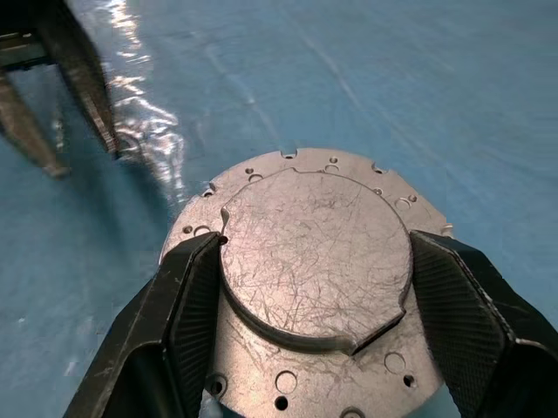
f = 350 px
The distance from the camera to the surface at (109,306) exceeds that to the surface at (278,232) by 2.7 centimetres.
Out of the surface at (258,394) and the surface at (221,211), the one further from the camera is the surface at (221,211).
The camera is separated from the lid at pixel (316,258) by 9.4 centimetres.
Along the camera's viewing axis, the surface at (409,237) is 9.8 centimetres out.
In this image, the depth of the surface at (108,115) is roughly 11.8 centimetres.
